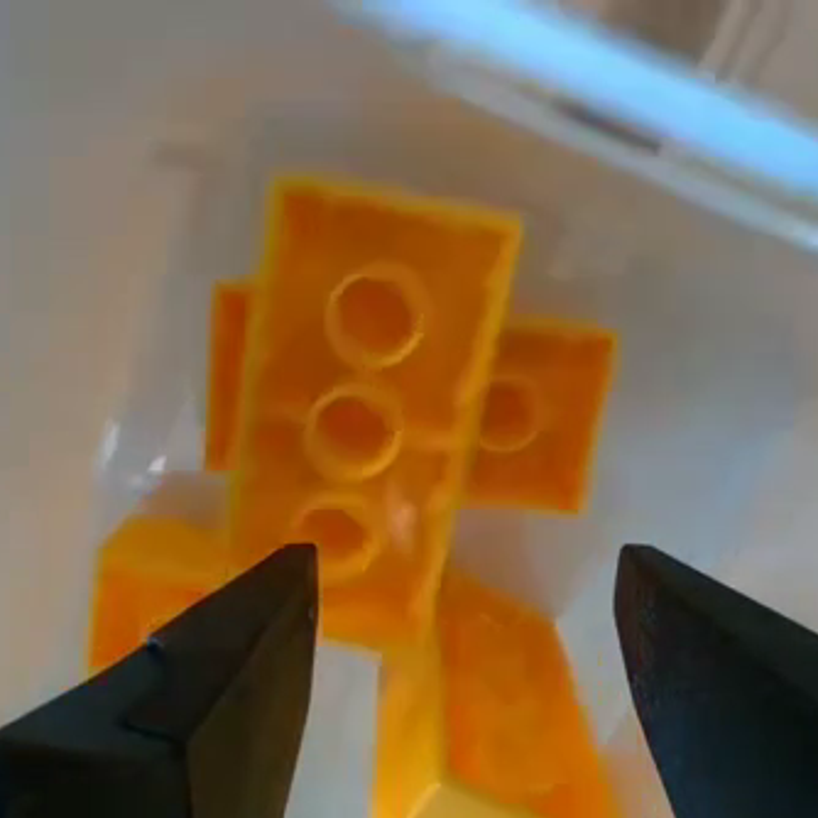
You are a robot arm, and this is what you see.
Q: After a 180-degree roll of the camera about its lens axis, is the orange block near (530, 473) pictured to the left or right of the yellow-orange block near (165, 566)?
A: Left
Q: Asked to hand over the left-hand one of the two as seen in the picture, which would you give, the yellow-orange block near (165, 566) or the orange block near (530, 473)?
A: The yellow-orange block
